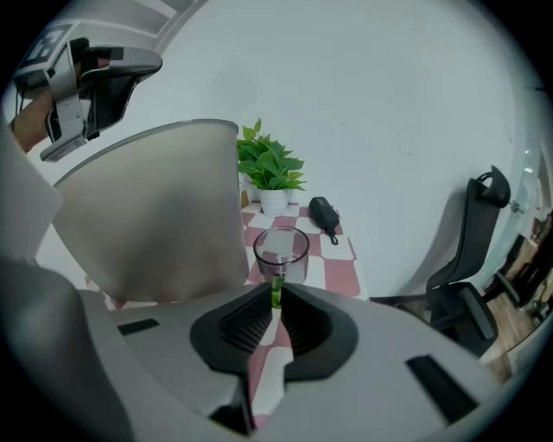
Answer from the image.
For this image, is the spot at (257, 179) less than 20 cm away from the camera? no
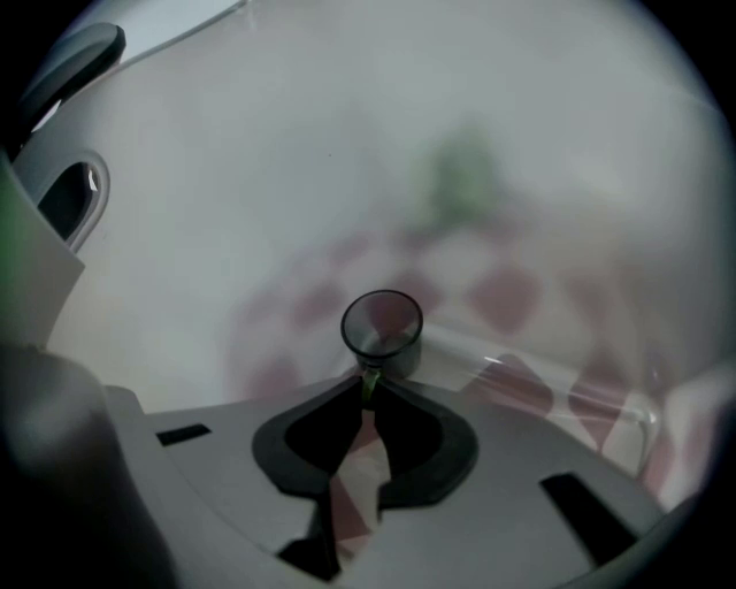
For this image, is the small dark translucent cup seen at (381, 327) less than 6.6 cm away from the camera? no
